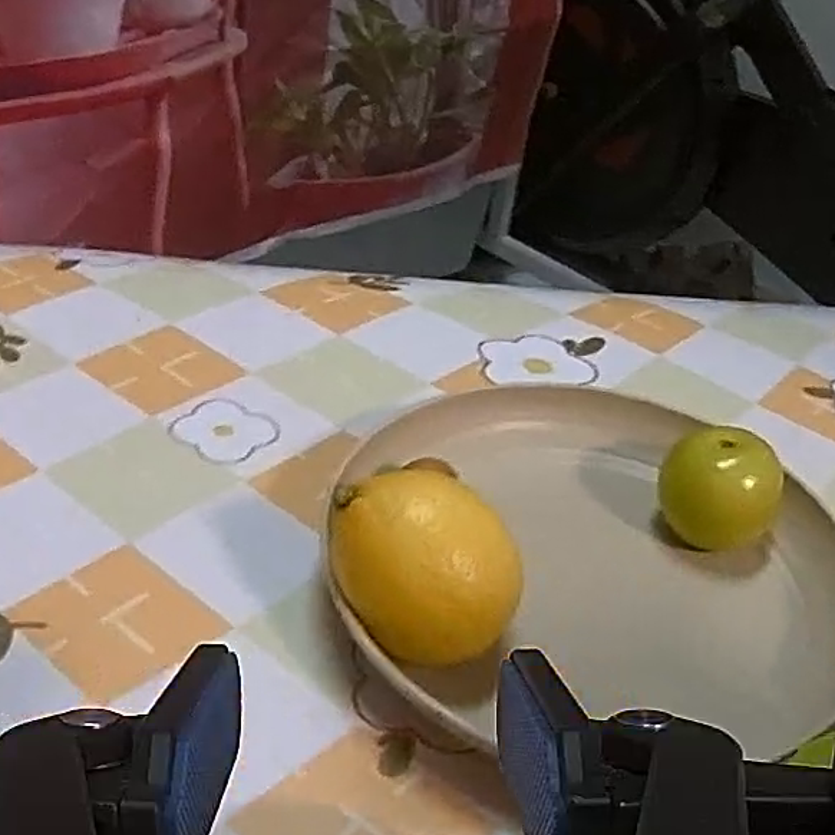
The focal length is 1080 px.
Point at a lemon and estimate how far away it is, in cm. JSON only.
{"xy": [421, 553], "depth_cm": 31.0}
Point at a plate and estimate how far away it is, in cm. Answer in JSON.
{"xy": [755, 643], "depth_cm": 35.6}
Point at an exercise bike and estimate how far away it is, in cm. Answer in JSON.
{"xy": [643, 132], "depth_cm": 139.4}
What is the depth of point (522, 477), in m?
0.414
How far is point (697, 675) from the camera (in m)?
0.343
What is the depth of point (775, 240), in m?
1.347
